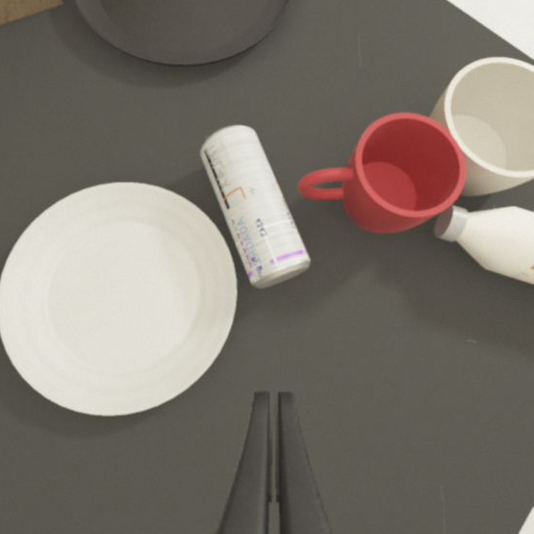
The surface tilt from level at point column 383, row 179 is 0 deg.
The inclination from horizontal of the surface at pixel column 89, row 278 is 0 deg.
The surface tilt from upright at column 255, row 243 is 58 deg.
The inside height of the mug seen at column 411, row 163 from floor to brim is 63 millimetres.
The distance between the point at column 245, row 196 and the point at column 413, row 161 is 165 millimetres.
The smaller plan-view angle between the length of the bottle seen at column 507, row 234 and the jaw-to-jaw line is 17 deg.
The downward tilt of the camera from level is 78 deg.
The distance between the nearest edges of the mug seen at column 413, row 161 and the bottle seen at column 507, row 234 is 11 millimetres.
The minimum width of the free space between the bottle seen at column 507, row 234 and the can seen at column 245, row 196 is 118 millimetres.
